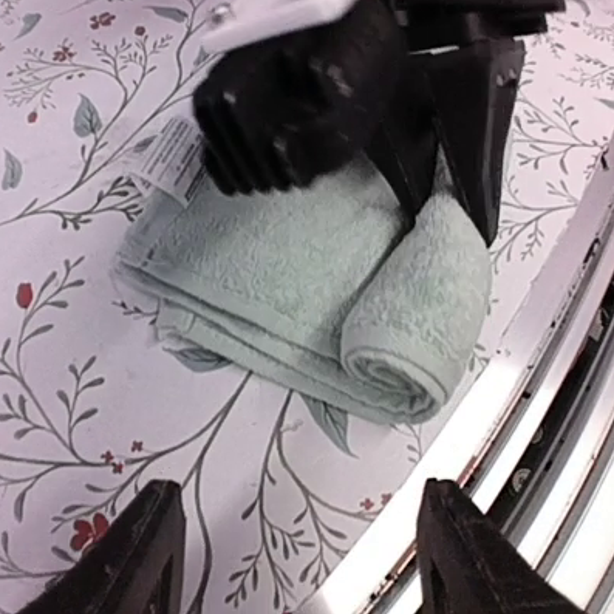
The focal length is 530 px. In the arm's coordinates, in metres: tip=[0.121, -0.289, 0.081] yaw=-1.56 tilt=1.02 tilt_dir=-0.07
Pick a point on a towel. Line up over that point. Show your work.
Towel: at (307, 285)
Going straight down, the gripper lands at: (275, 520)
Gap right in the picture ≈ 0.010 m
Gap up in the picture ≈ 0.082 m
Picture right, in the arm's axes = (cos(yaw), sin(yaw)) = (cos(-1.56), sin(-1.56)) = (0.011, -1.000)
Picture up, in the arm's axes = (-sin(yaw), cos(yaw)) = (1.000, 0.011)
Move = gap right × picture right + gap up × picture up = 0.010 × (0.011, -1.000) + 0.082 × (1.000, 0.011) = (0.082, -0.009) m
New position = tip + move = (0.121, -0.289) + (0.082, -0.009) = (0.203, -0.298) m
Distance to move = √(0.082² + (-0.009)²) = 0.082 m
Lined up before moving (within 0.02 m)? 0.082 ≥ 0.02, so no
